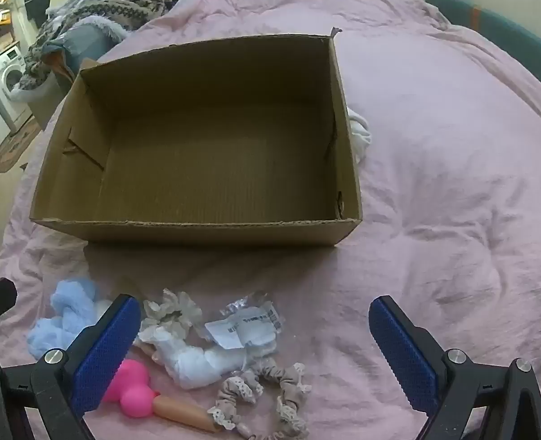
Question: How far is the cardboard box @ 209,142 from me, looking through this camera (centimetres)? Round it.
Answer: 31 cm.

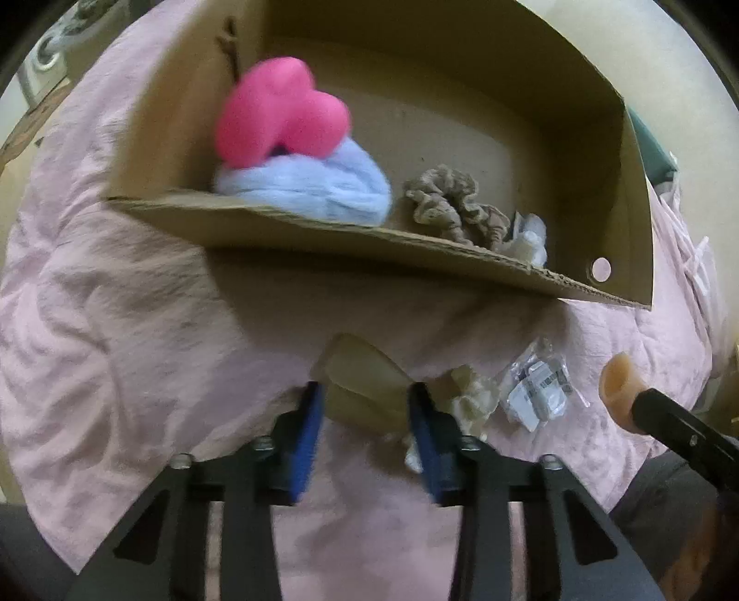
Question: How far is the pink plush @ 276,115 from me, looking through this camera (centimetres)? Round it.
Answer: 7 cm.

